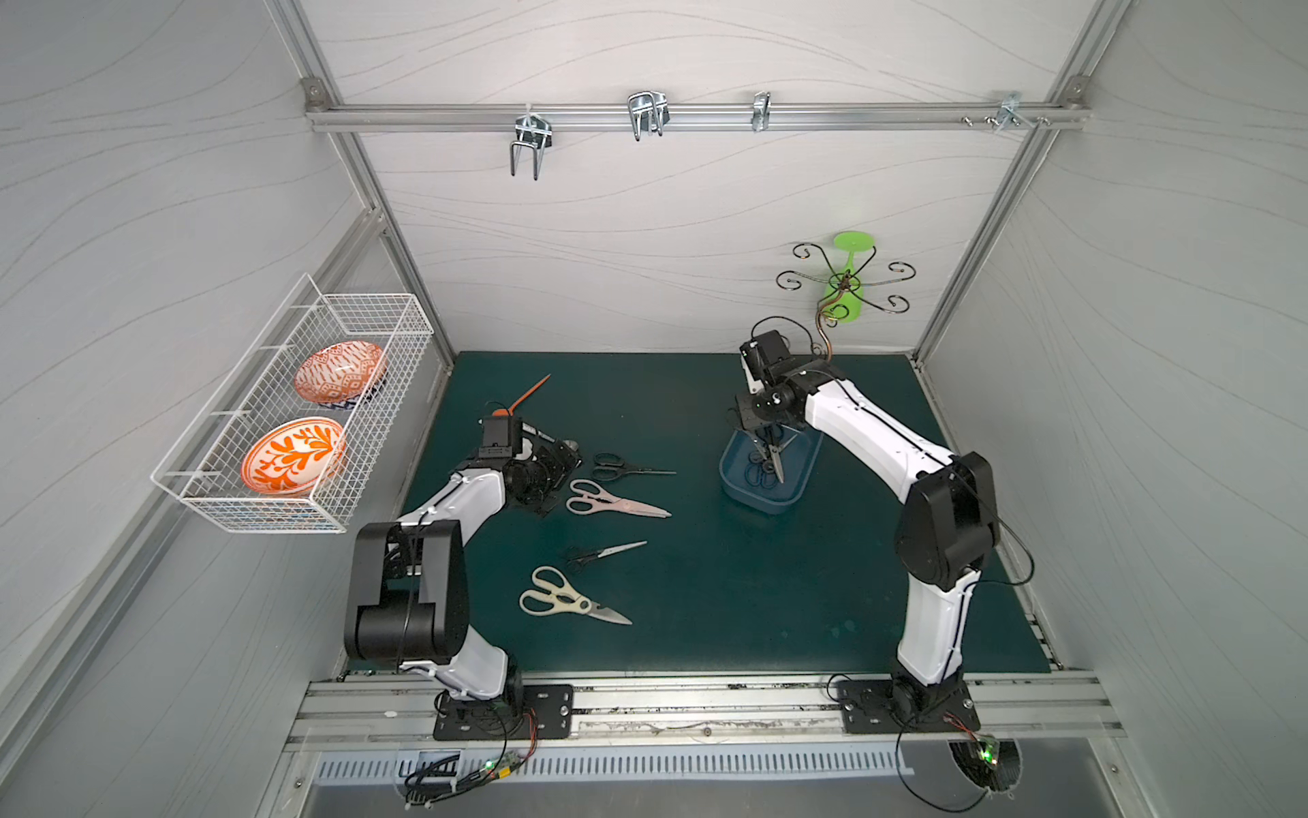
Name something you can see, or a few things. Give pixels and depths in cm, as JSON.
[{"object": "pink kitchen scissors", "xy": [587, 497], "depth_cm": 98.4}, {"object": "large black handled scissors", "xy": [608, 467], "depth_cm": 103.0}, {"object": "cream kitchen scissors", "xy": [555, 593], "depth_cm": 86.2}, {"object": "copper hook stand rod", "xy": [836, 303], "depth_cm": 95.3}, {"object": "orange patterned bowl front", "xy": [294, 457], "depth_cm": 64.6}, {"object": "orange wooden spoon", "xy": [531, 391], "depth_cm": 115.9}]
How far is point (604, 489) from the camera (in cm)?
99.4
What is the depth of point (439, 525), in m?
0.48
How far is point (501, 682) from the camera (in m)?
0.64
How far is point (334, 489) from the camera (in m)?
0.58
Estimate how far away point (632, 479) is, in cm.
101.7
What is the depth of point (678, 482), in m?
1.01
